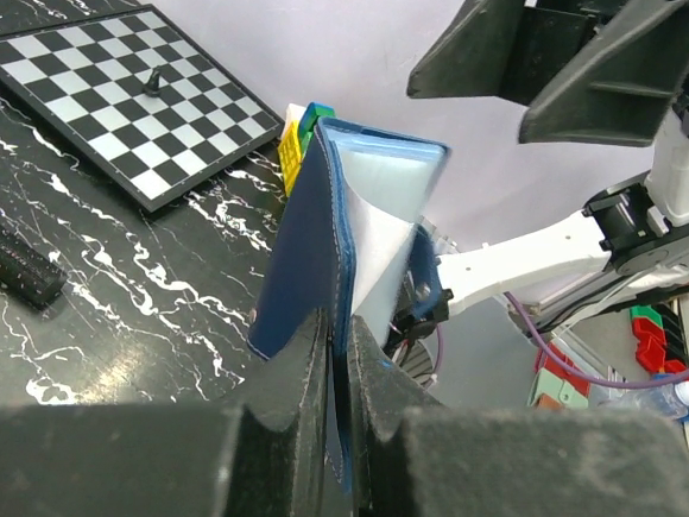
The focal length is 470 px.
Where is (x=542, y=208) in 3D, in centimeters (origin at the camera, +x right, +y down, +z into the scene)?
(32.3, -8.1, 75.9)

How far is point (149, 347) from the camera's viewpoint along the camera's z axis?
495 millimetres

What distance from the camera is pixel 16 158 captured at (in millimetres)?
535

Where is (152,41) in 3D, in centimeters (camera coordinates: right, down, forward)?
(-30.4, -34.4, 73.6)

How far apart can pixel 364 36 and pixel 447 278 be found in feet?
1.318

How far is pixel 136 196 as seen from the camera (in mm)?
565

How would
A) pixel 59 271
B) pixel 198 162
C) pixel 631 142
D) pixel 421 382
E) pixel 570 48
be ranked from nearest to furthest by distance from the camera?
pixel 421 382 → pixel 631 142 → pixel 570 48 → pixel 59 271 → pixel 198 162

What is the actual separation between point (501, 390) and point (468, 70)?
1.970ft

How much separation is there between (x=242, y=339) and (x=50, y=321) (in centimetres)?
20.1

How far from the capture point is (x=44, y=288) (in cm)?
44.6

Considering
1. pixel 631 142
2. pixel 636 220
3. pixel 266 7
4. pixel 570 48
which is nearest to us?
pixel 631 142

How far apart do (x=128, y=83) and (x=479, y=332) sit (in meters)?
0.663

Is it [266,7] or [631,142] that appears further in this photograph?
[266,7]

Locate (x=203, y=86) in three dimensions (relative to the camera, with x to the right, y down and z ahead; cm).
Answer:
(-22.3, -27.2, 73.7)

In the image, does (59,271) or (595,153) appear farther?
(595,153)

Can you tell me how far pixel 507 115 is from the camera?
69.0cm

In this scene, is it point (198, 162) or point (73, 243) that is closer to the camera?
point (73, 243)

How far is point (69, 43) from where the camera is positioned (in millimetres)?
645

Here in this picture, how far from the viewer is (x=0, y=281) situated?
45.6 cm

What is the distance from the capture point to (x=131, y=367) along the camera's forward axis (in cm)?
47.4

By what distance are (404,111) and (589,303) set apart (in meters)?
0.447

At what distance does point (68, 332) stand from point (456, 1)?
62.1cm

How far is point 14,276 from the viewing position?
44.2cm
